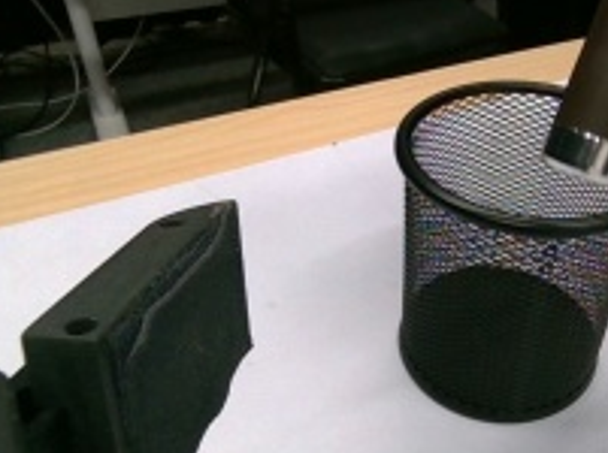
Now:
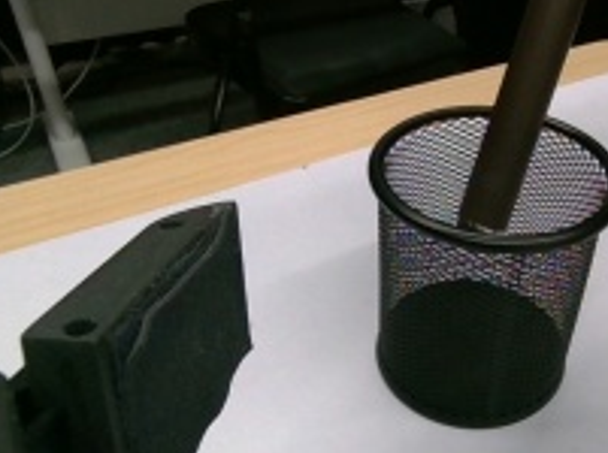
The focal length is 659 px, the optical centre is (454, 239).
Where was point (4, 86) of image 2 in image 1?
[51, 61]
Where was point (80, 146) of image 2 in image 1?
[121, 122]
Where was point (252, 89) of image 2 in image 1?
[290, 68]
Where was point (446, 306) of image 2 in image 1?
[472, 292]
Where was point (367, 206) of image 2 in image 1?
[393, 185]
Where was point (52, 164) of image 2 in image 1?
[94, 137]
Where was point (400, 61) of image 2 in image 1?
[439, 44]
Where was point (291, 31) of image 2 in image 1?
[331, 11]
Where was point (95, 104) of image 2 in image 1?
[137, 81]
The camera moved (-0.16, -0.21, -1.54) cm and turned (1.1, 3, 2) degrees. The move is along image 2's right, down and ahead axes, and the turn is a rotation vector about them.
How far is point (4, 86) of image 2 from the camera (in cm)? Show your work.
Same point in image 1: (51, 61)
Lens distortion: small
With the camera's turn undone = (51, 61) rotated by (-1.1, -3, -2) degrees = (-2, 84)
Disparity in x = -2 − 4 = -6 px, too small to triangulate
Depth by eye ≈ 169.3 cm
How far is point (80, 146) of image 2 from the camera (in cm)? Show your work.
Same point in image 1: (121, 122)
Lens distortion: small
With the camera's turn undone = (121, 122) rotated by (-1.1, -3, -2) degrees = (74, 144)
Disparity in x = 74 − 80 = -6 px, too small to triangulate
Depth by eye ≈ 146.2 cm
